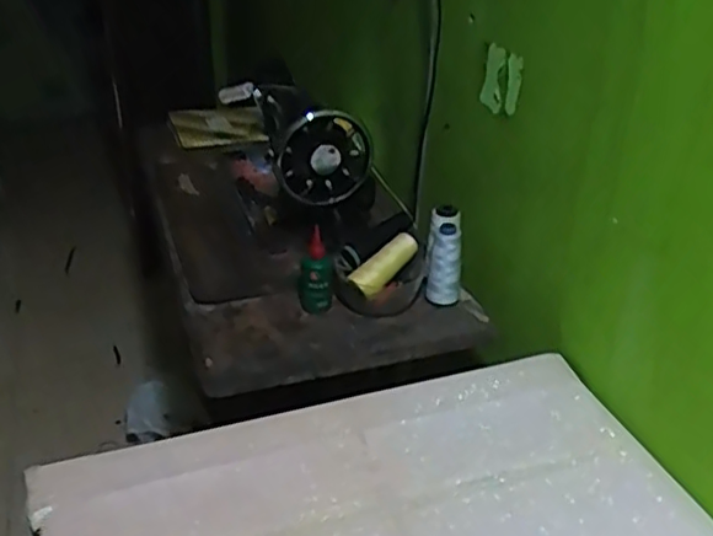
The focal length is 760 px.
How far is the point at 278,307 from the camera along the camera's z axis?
1.042 m

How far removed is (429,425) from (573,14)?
0.492 m

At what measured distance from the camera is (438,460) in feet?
2.609

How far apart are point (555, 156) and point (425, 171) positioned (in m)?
0.318

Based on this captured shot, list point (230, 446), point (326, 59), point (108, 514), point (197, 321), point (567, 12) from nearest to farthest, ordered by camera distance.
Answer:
point (108, 514) → point (230, 446) → point (567, 12) → point (197, 321) → point (326, 59)

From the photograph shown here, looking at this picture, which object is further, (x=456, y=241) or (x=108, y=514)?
(x=456, y=241)

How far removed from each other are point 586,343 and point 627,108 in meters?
0.295

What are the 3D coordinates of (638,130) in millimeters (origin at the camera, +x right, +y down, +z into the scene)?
(289, -140, 780)

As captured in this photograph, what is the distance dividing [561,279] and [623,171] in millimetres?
185

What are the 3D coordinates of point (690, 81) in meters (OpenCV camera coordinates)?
(0.303, -0.169, 0.691)

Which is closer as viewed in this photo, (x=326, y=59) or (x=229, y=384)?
(x=229, y=384)

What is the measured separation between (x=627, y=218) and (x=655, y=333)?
127 millimetres

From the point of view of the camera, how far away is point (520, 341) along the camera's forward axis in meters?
1.009

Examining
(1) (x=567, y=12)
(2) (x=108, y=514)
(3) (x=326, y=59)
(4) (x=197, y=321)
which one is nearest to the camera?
(2) (x=108, y=514)

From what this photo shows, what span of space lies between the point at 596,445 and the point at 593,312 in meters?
0.177

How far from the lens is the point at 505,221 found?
41.17 inches

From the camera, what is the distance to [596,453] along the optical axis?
0.799 m

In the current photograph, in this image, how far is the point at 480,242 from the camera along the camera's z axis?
3.585 feet

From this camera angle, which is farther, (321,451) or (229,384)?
(229,384)

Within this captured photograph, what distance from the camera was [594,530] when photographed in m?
0.721

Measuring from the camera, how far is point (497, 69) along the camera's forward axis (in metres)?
1.018

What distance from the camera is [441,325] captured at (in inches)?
40.96

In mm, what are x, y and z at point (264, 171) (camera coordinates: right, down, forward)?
(-165, -174, 1369)
